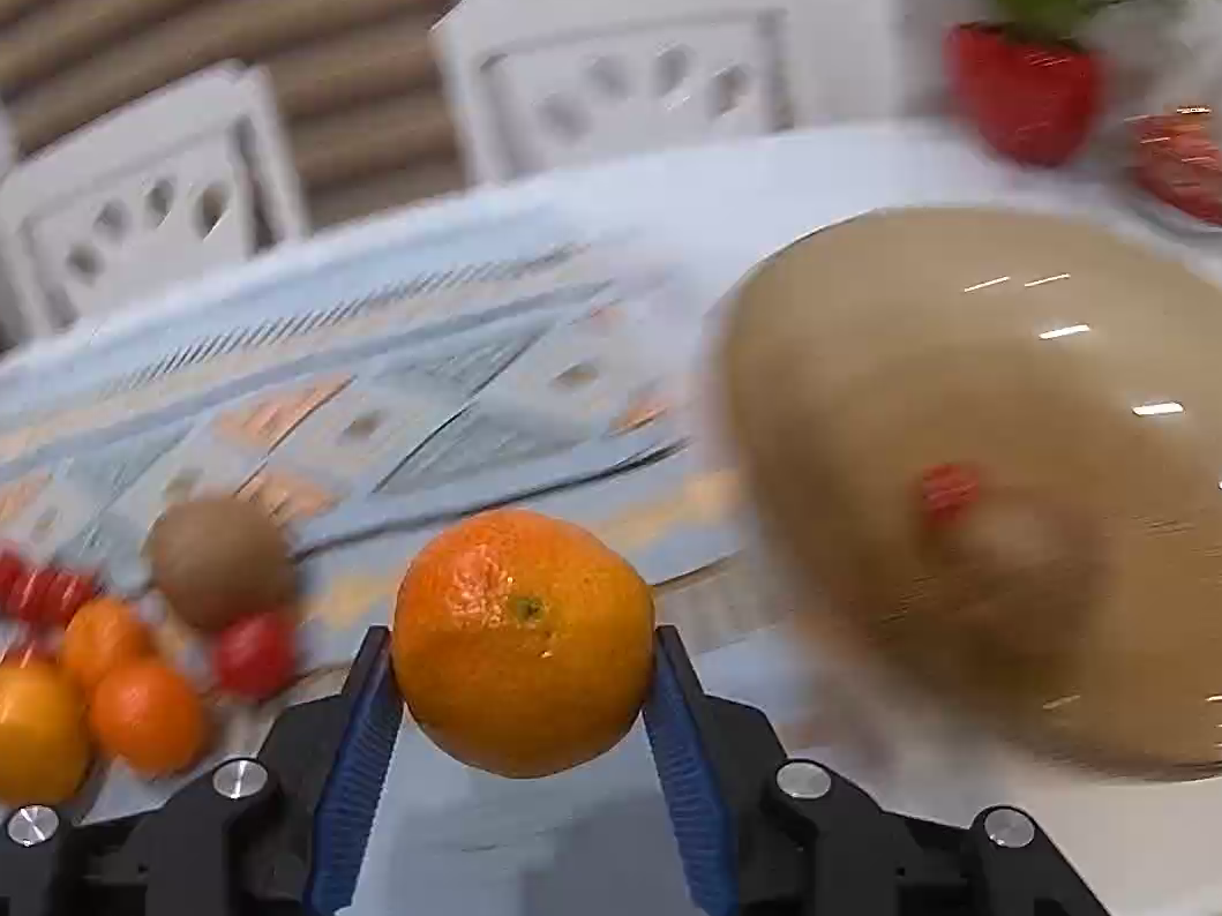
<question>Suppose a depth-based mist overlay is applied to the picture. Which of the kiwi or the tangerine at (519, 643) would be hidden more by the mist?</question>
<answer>the kiwi</answer>
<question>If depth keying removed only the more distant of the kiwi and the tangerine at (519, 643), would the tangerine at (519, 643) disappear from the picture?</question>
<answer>no</answer>
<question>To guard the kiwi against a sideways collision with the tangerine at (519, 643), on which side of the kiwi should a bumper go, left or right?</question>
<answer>right</answer>
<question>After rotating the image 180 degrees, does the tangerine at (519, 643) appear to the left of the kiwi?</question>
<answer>yes</answer>
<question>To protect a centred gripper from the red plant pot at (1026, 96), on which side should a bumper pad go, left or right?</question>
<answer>right</answer>
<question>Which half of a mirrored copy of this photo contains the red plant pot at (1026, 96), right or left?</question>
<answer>left</answer>
